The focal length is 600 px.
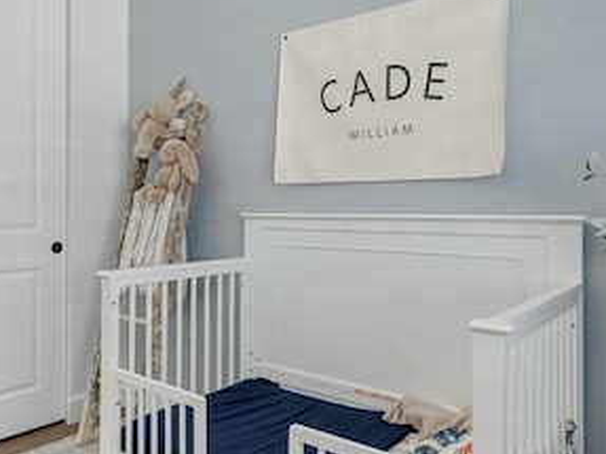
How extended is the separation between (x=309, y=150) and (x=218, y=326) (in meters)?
0.74

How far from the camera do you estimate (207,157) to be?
2600 millimetres

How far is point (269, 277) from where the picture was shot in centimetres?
231

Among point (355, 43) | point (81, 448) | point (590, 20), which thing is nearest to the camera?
point (590, 20)

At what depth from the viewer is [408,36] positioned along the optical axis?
1933 millimetres

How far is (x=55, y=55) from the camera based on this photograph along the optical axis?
2.67 m

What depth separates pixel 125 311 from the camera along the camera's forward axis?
2.62 meters

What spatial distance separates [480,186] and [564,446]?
0.75m

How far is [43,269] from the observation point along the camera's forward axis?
2657 mm

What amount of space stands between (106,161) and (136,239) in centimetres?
52

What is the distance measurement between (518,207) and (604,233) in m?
0.51

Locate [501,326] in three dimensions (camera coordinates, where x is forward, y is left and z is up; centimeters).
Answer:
(106, -35, -17)

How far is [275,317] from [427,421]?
74cm

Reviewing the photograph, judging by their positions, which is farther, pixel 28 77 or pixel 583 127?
pixel 28 77

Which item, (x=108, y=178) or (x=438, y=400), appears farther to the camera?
(x=108, y=178)

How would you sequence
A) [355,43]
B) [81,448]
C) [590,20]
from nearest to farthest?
1. [590,20]
2. [355,43]
3. [81,448]

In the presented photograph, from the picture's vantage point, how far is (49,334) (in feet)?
8.83

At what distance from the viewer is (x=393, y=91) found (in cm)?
198

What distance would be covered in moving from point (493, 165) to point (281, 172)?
2.72ft

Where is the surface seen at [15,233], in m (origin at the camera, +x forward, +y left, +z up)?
(2.55, 1.25, -0.03)

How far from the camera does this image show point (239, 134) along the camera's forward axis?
2478 millimetres

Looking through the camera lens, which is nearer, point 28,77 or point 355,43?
point 355,43

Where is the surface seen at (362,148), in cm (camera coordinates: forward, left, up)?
(207, -20, 27)
